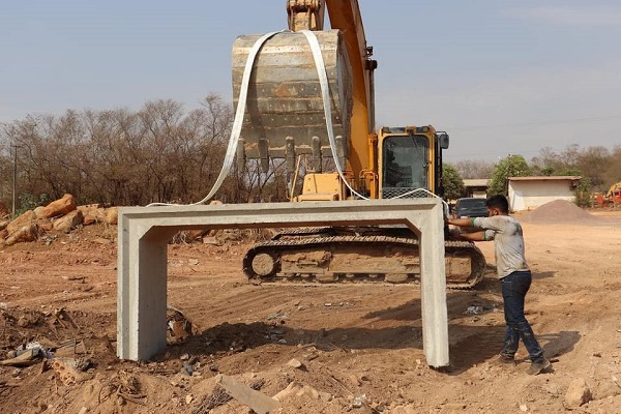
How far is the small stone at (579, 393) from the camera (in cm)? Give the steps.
Edge pixels: (578, 377), (577, 407)
Actual span ≈ 21.2 cm
Apparent span = √((578 − 577)² + (407 − 377)²) = 30 px
Focal length ≈ 650 px
Depth = focal length × actual span ÷ apparent span = 650 × 21.2 ÷ 30 = 459.3 cm
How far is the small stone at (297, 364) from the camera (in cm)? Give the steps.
Edge pixels: (287, 362), (305, 367)
Actual span ≈ 15.2 cm
Apparent span = √((305 − 287)² + (367 − 362)²) = 19 px
Depth = focal length × actual span ÷ apparent span = 650 × 15.2 ÷ 19 = 520.0 cm
